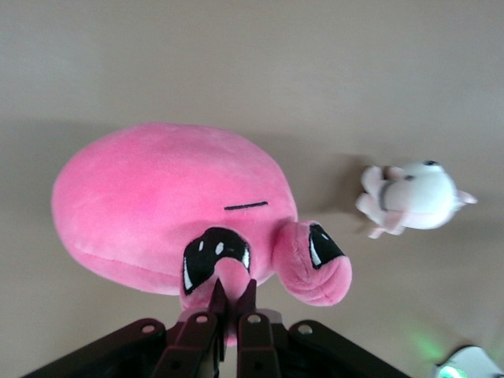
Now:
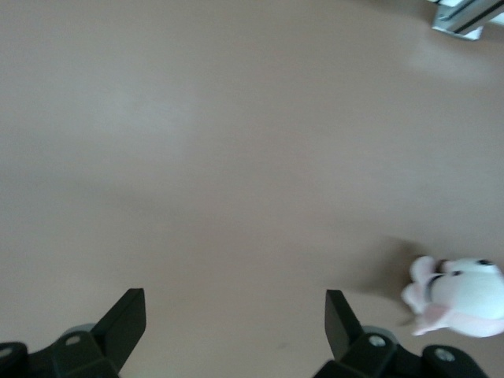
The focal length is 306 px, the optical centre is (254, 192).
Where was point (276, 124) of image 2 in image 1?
[208, 50]
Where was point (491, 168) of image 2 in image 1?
[421, 71]
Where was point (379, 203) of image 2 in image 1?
[327, 123]
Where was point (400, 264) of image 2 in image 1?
[351, 178]
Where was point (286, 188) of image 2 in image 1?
[233, 125]
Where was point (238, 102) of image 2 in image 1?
[156, 28]
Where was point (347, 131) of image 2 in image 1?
[288, 49]
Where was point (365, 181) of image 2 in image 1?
[311, 103]
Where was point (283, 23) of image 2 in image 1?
out of view
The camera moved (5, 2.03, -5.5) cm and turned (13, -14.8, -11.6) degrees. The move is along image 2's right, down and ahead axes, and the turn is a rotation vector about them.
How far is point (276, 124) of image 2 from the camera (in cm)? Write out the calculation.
In image 1: (208, 50)
Lens distortion: small
Without the rotation = (208, 50) rotated by (-13, 14.8, 11.6) degrees = (309, 129)
Parallax in x = 309 - 276 = 33 px
Pixels from centre = 309 - 254 = 55 px
Depth = (focal length * move right - pixels from centre * move ahead) / parallax = (306 * 5 - 55 * (-5.5)) / 33 = (1530 - (-302.5)) / 33 = 1832.5 / 33 = 55.5 cm
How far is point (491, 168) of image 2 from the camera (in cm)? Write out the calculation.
In image 1: (421, 71)
Lens distortion: small
Without the rotation = (421, 71) rotated by (-13, 14.8, 11.6) degrees = (548, 178)
Parallax in x = 548 - 491 = 57 px
Pixels from centre = 548 - 254 = 294 px
Depth = (focal length * move right - pixels from centre * move ahead) / parallax = (306 * 5 - 294 * (-5.5)) / 57 = (1530 - (-1617)) / 57 = 3147 / 57 = 55.2 cm
